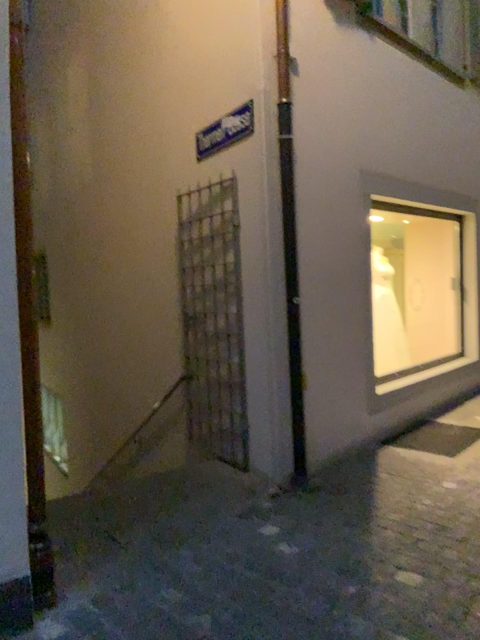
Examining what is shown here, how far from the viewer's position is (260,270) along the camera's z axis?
11.7ft

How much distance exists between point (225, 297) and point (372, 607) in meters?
2.31

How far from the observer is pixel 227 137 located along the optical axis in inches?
149

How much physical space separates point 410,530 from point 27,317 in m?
2.23

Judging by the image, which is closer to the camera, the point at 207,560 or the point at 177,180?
the point at 207,560

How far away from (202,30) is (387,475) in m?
3.52

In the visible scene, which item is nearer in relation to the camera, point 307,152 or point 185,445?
point 307,152

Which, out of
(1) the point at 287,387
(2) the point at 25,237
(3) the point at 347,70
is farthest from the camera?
(3) the point at 347,70

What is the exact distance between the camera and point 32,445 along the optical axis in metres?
2.22

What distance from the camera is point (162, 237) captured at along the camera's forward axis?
16.3 feet

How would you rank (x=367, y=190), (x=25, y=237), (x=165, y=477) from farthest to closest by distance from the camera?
(x=367, y=190), (x=165, y=477), (x=25, y=237)

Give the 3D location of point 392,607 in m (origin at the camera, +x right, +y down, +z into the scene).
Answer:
(0.64, 1.22, 2.22)

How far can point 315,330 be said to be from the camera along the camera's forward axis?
393 cm

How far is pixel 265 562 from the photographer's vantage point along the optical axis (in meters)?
2.58

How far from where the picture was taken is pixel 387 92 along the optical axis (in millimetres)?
4727

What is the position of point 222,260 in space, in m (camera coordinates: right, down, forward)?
(-0.12, -0.39, 3.98)

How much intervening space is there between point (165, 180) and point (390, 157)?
2000 millimetres

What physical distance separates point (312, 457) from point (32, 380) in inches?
92.7

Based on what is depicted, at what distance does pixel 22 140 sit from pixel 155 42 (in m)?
2.78

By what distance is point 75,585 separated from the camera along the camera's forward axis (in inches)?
95.9

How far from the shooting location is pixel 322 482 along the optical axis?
11.7 feet

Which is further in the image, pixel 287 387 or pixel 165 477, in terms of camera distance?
pixel 165 477

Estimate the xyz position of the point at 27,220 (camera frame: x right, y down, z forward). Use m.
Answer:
(-0.91, -0.40, 2.29)
